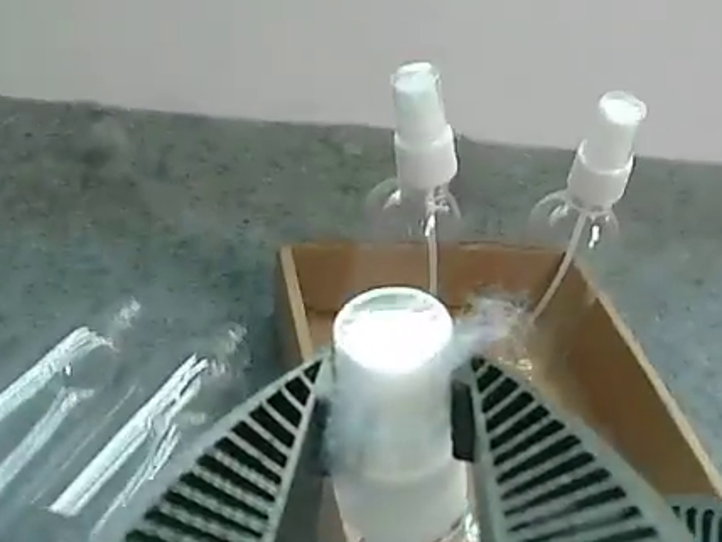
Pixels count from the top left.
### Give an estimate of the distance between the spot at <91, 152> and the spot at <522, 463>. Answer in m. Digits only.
0.368

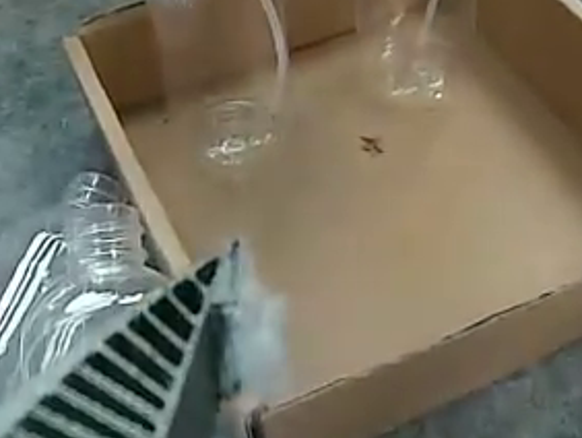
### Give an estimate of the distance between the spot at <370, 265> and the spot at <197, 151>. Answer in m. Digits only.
0.074

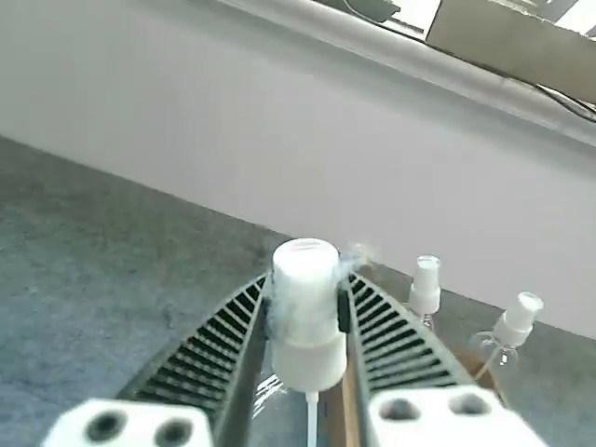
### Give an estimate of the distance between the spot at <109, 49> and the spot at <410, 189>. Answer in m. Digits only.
0.374

